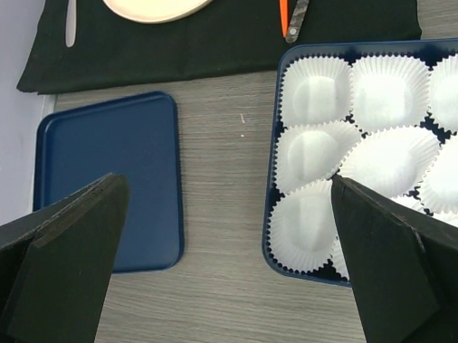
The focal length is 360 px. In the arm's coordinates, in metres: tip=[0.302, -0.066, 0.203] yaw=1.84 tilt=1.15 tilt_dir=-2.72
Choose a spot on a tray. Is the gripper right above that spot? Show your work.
Tray: at (430, 51)
Going straight down, the gripper lands at: (290, 207)
Error right in the picture ≈ 0.119 m
Error up in the picture ≈ 0.118 m
Picture right, in the arm's axes = (cos(yaw), sin(yaw)) = (cos(1.84), sin(1.84)) = (-0.266, 0.964)
Picture up, in the arm's axes = (-sin(yaw), cos(yaw)) = (-0.964, -0.266)
Move = error right * picture right + error up * picture up = 0.119 * (-0.266, 0.964) + 0.118 * (-0.964, -0.266) = (-0.145, 0.083) m
New position = tip + move = (0.302, -0.066) + (-0.145, 0.083) = (0.157, 0.017) m
Distance to move = sqrt((-0.145)^2 + 0.083^2) = 0.167 m
Lined up (within 0.02 m)? 0.167 >= 0.02, so no
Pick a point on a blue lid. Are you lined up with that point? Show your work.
Blue lid: at (126, 135)
Going straight down, the gripper lands at: (290, 207)
Error right in the picture ≈ -0.182 m
Error up in the picture ≈ 0.084 m
Picture right, in the arm's axes = (cos(yaw), sin(yaw)) = (cos(1.84), sin(1.84)) = (-0.266, 0.964)
Picture up, in the arm's axes = (-sin(yaw), cos(yaw)) = (-0.964, -0.266)
Move = error right * picture right + error up * picture up = -0.182 * (-0.266, 0.964) + 0.084 * (-0.964, -0.266) = (-0.033, -0.198) m
New position = tip + move = (0.302, -0.066) + (-0.033, -0.198) = (0.269, -0.264) m
Distance to move = sqrt((-0.033)^2 + (-0.198)^2) = 0.201 m
Lined up (within 0.02 m)? 0.201 >= 0.02, so no
